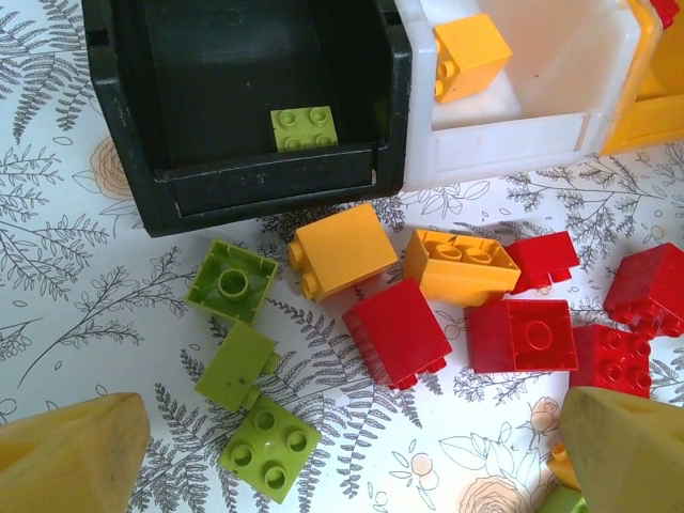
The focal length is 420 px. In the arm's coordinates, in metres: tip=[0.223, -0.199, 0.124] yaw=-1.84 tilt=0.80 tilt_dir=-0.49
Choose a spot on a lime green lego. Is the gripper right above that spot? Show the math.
Lime green lego: at (267, 453)
Where the gripper would land: (302, 402)
Offset right in the image ≈ -0.016 m
Offset up in the image ≈ -0.020 m
Image right, in the arm's axes = (cos(yaw), sin(yaw)) = (cos(-1.84), sin(-1.84)) = (-0.266, -0.964)
Image up, in the arm's axes = (-sin(yaw), cos(yaw)) = (0.964, -0.266)
Move = offset right × image right + offset up × image up = -0.016 × (-0.266, -0.964) + (-0.020) × (0.964, -0.266) = (-0.015, 0.021) m
Target = tip + move = (0.223, -0.199) + (-0.015, 0.021) = (0.208, -0.178) m
Distance to move = √((-0.015)² + 0.021²) = 0.026 m
Lined up (within 0.02 m)? 0.026 ≥ 0.02, so no
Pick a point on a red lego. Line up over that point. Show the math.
Red lego: at (395, 330)
Where the gripper would land: (302, 402)
Offset right in the image ≈ 0.036 m
Offset up in the image ≈ 0.030 m
Image right, in the arm's axes = (cos(yaw), sin(yaw)) = (cos(-1.84), sin(-1.84)) = (-0.266, -0.964)
Image up, in the arm's axes = (-sin(yaw), cos(yaw)) = (0.964, -0.266)
Move = offset right × image right + offset up × image up = 0.036 × (-0.266, -0.964) + 0.030 × (0.964, -0.266) = (0.019, -0.043) m
Target = tip + move = (0.223, -0.199) + (0.019, -0.043) = (0.242, -0.242) m
Distance to move = √(0.019² + (-0.043)²) = 0.047 m
Already lined up (within 0.02 m)? 0.047 ≥ 0.02, so no
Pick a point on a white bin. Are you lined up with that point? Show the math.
White bin: at (583, 56)
Where the gripper would land: (302, 402)
Offset right in the image ≈ 0.142 m
Offset up in the image ≈ 0.176 m
Image right, in the arm's axes = (cos(yaw), sin(yaw)) = (cos(-1.84), sin(-1.84)) = (-0.266, -0.964)
Image up, in the arm's axes = (-sin(yaw), cos(yaw)) = (0.964, -0.266)
Move = offset right × image right + offset up × image up = 0.142 × (-0.266, -0.964) + 0.176 × (0.964, -0.266) = (0.132, -0.184) m
Target = tip + move = (0.223, -0.199) + (0.132, -0.184) = (0.355, -0.383) m
Distance to move = √(0.132² + (-0.184)²) = 0.226 m
Lined up (within 0.02 m)? 0.226 ≥ 0.02, so no
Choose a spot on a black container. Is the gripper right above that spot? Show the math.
Black container: at (190, 74)
Where the gripper would land: (302, 402)
Offset right in the image ≈ -0.068 m
Offset up in the image ≈ 0.175 m
Image right, in the arm's axes = (cos(yaw), sin(yaw)) = (cos(-1.84), sin(-1.84)) = (-0.266, -0.964)
Image up, in the arm's axes = (-sin(yaw), cos(yaw)) = (0.964, -0.266)
Move = offset right × image right + offset up × image up = -0.068 × (-0.266, -0.964) + 0.175 × (0.964, -0.266) = (0.187, 0.019) m
Target = tip + move = (0.223, -0.199) + (0.187, 0.019) = (0.410, -0.180) m
Distance to move = √(0.187² + 0.019²) = 0.188 m
Lined up (within 0.02 m)? 0.188 ≥ 0.02, so no
